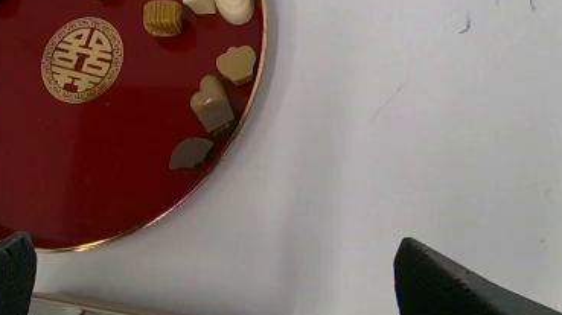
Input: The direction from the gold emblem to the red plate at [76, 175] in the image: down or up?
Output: down
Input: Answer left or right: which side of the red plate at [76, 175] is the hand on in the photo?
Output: right
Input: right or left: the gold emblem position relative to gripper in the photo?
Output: left
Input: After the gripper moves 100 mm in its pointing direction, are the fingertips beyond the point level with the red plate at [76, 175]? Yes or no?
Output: no
